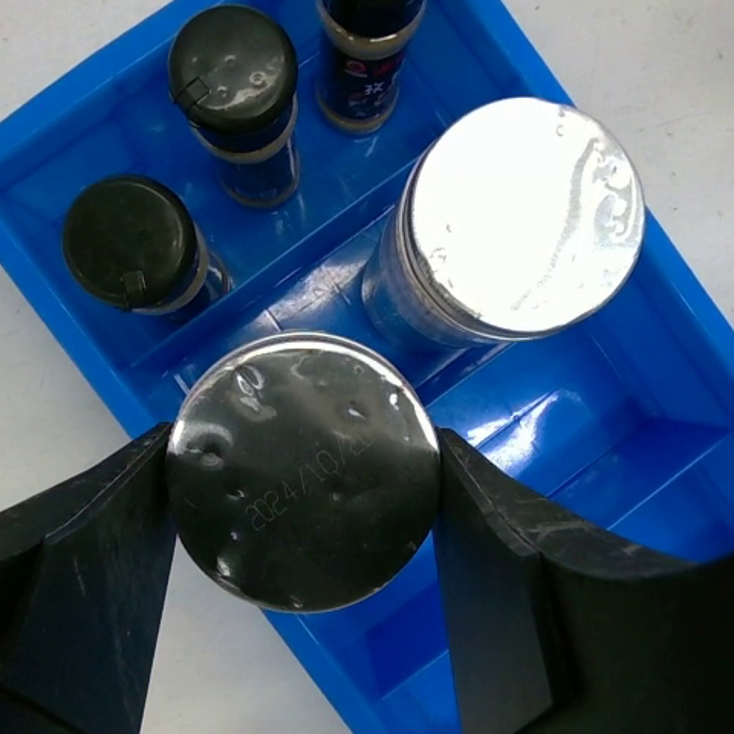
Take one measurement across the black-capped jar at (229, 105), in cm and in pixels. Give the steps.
Physical span: about 3.6 cm
Opposite edges: (180, 106), (296, 104)
Span in the image = sqrt((296 - 180)^2 + (106 - 104)^2) = 116 px
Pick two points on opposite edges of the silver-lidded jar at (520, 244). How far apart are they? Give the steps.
Physical span: about 5.6 cm
Opposite edges: (407, 187), (616, 292)
Span in the image = sqrt((616 - 407)^2 + (292 - 187)^2) = 234 px
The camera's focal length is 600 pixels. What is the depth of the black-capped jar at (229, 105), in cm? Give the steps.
Depth = focal length * physical span / span in the image = 600 * 3.6 / 116 = 18.6 cm
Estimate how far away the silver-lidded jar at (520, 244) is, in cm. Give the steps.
Depth = focal length * physical span / span in the image = 600 * 5.6 / 234 = 14.4 cm
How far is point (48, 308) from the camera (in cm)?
20.9
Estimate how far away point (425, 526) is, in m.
0.124
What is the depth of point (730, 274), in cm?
30.5
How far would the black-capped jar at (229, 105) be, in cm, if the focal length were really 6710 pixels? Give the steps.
Depth = focal length * physical span / span in the image = 6710 * 3.6 / 116 = 208.2 cm
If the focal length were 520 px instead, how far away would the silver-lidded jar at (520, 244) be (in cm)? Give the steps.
Depth = focal length * physical span / span in the image = 520 * 5.6 / 234 = 12.4 cm
